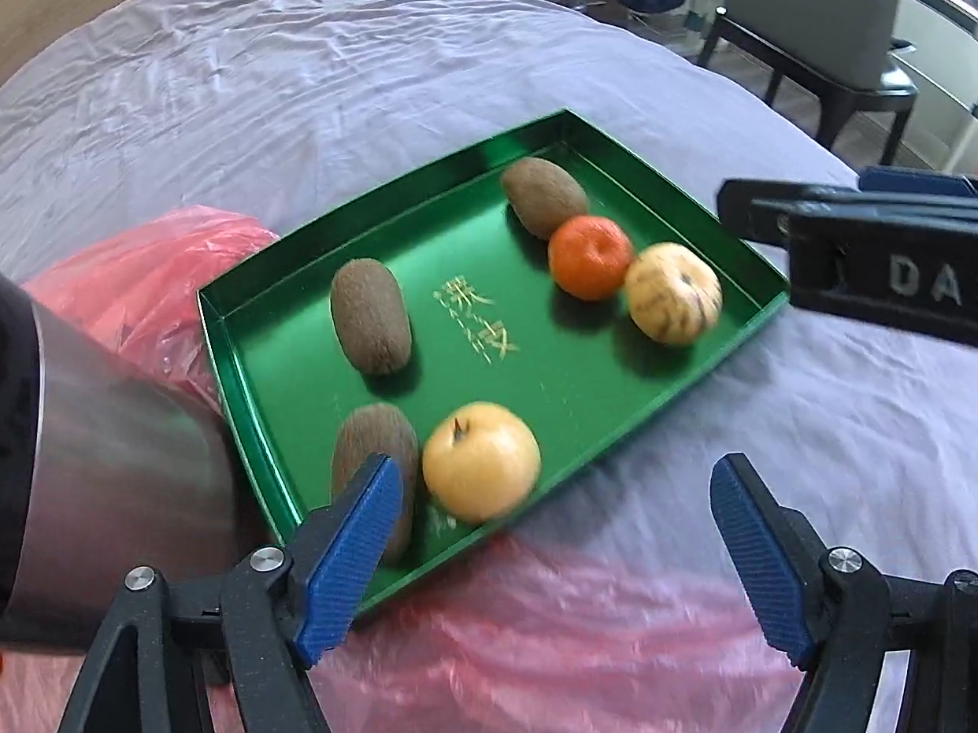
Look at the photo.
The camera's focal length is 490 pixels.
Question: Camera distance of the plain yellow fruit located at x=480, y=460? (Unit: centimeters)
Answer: From where the picture was taken, the plain yellow fruit located at x=480, y=460 is about 18.9 centimeters away.

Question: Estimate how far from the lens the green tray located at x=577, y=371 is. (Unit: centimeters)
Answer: The green tray located at x=577, y=371 sits 25.6 centimeters from the camera.

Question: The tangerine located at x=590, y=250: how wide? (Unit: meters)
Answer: The real-world width of the tangerine located at x=590, y=250 is close to 0.046 meters.

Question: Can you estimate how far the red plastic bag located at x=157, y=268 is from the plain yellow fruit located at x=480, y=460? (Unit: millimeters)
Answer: The red plastic bag located at x=157, y=268 lies at a distance from the plain yellow fruit located at x=480, y=460 of about 253 millimeters.

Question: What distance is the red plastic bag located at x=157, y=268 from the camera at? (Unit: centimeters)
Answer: The camera sees the red plastic bag located at x=157, y=268 at a depth of 23.9 centimeters.

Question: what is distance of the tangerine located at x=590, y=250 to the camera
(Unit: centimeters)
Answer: The camera sees the tangerine located at x=590, y=250 at a depth of 25.9 centimeters.

